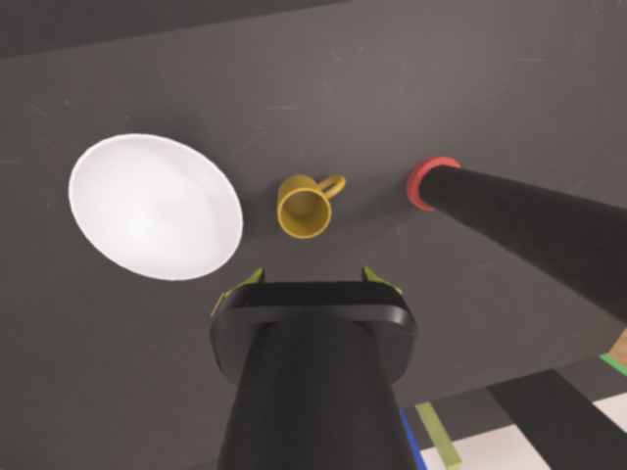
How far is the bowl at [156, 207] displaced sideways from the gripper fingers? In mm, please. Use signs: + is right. -239
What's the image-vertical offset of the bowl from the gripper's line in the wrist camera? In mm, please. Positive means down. -1
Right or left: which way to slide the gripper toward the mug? left
